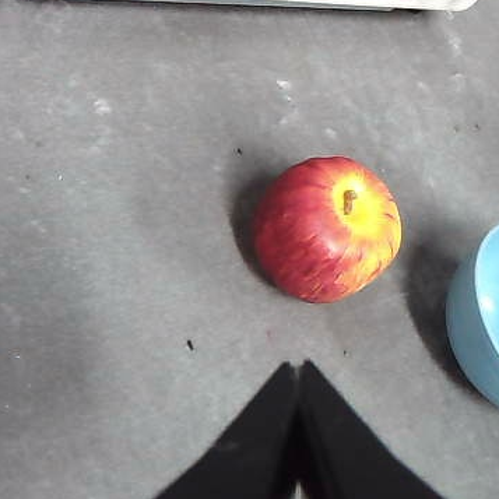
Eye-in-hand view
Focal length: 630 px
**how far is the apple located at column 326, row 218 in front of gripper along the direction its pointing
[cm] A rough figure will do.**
18 cm

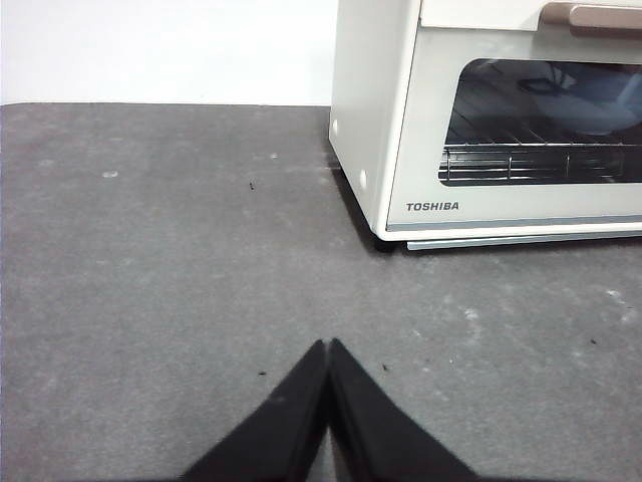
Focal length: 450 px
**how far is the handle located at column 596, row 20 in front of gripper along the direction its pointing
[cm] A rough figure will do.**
18 cm

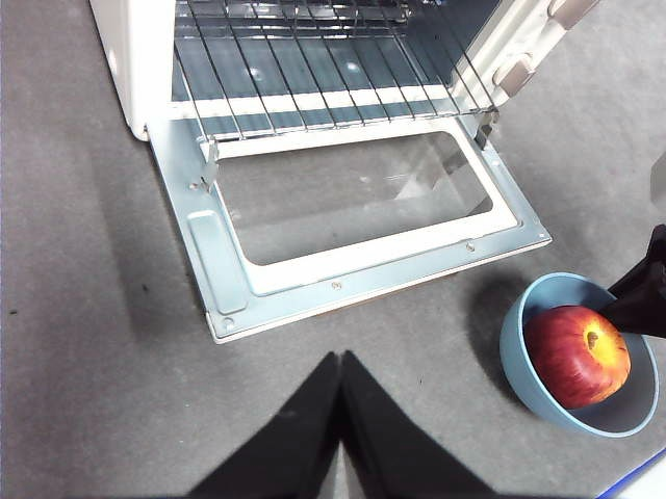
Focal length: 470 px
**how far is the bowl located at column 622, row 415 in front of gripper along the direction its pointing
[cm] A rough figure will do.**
17 cm

